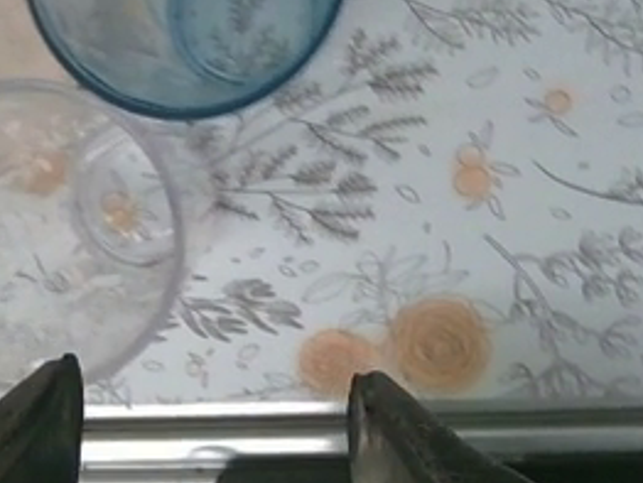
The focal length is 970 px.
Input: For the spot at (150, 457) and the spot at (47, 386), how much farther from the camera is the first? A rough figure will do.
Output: 0.27 m.
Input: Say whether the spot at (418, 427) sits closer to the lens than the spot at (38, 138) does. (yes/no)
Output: Yes.
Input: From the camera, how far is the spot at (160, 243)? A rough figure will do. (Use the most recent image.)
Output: 0.38 m.
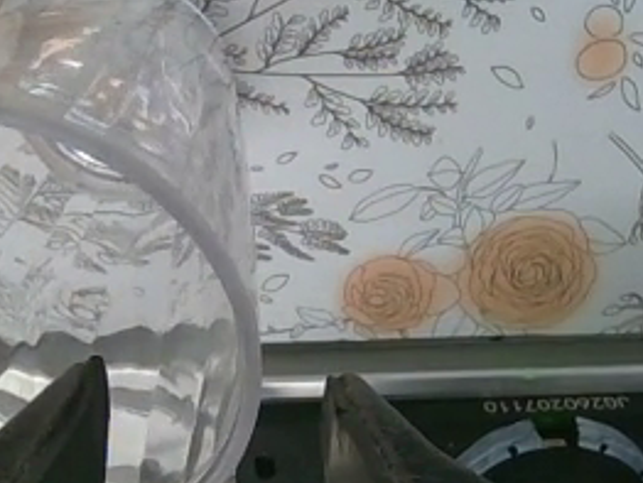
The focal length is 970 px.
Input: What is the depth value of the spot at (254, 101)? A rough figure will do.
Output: 0.26 m.
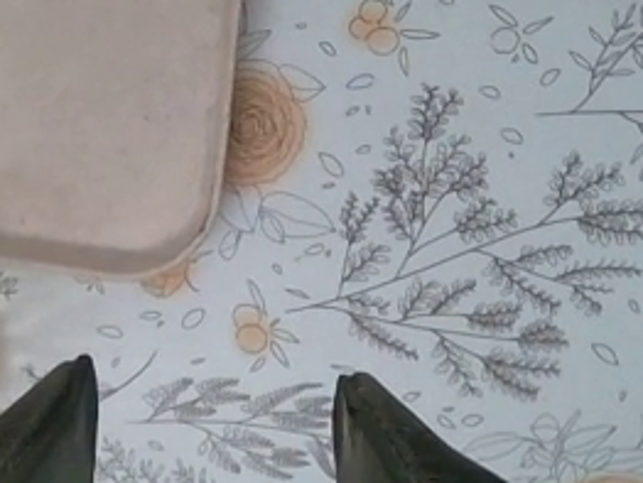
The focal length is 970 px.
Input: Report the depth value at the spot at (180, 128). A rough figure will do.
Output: 0.32 m.
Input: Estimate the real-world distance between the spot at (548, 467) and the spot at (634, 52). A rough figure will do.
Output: 0.14 m.
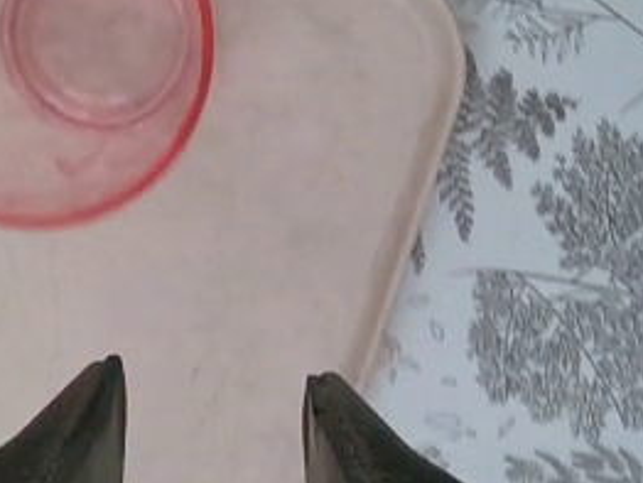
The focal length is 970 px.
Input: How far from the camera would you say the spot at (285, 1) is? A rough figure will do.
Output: 0.29 m.
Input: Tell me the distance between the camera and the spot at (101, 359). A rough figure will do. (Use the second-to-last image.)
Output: 0.34 m.
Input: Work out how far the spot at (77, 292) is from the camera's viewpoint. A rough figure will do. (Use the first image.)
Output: 0.38 m.
